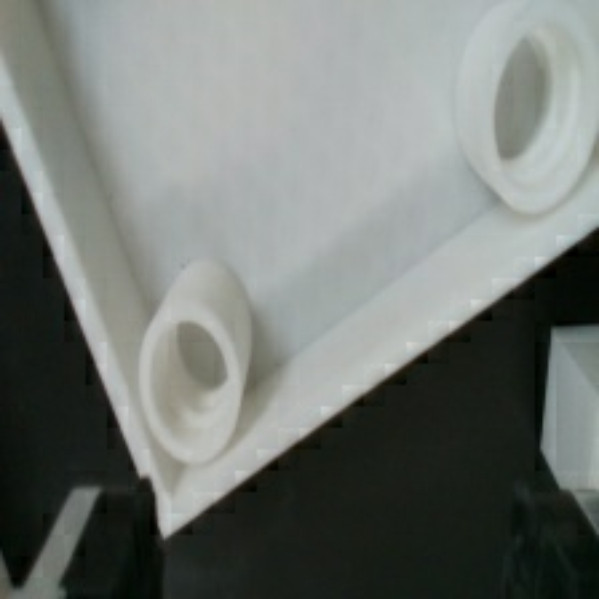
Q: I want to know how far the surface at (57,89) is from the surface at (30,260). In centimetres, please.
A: 4.2cm.
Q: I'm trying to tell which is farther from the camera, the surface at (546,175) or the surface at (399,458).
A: The surface at (399,458).
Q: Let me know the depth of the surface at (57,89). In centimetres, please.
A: 14.3cm.
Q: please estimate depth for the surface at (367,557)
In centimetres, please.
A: 17.9cm.
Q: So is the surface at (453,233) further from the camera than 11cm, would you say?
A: Yep.
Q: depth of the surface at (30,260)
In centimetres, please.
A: 16.0cm.
